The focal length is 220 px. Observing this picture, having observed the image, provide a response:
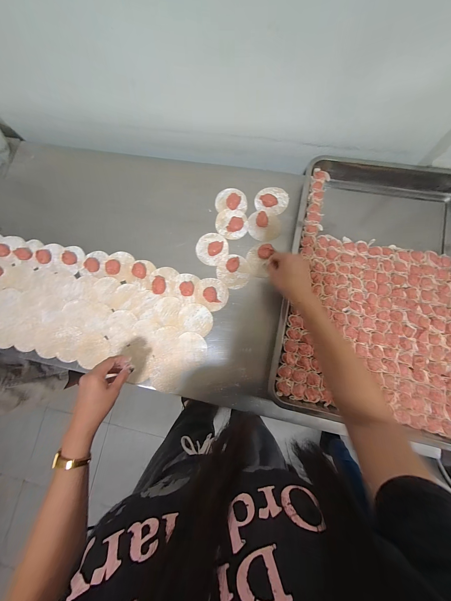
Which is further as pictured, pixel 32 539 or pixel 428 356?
pixel 428 356

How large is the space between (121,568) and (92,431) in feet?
0.81

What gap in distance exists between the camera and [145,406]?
1.20 m

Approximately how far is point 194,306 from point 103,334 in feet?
0.78

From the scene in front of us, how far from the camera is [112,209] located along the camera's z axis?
2.103 ft

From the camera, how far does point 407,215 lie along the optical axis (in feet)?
1.89

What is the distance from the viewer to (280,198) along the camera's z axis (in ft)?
1.92

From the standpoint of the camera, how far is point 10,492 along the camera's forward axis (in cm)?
143.0

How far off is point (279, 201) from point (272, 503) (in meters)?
0.59

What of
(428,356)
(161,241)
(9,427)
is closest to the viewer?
(428,356)

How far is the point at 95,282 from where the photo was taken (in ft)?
1.89

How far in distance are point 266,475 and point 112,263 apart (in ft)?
1.81

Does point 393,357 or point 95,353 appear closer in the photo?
point 393,357

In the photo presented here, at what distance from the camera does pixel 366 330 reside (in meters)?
0.48

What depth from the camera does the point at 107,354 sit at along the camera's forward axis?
545 mm

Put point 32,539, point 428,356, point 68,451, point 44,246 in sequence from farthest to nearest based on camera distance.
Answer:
point 44,246
point 428,356
point 68,451
point 32,539

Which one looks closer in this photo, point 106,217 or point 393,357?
point 393,357

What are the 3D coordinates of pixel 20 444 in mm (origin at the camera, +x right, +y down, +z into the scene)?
(-1294, 910, 1414)

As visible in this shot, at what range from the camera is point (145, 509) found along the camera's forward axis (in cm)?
20.2

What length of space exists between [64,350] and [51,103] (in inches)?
30.02

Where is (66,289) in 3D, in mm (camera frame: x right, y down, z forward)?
(-415, -28, 584)

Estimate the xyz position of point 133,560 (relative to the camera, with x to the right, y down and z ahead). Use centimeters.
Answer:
(-6.9, 19.5, 16.8)

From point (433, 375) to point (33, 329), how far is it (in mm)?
923
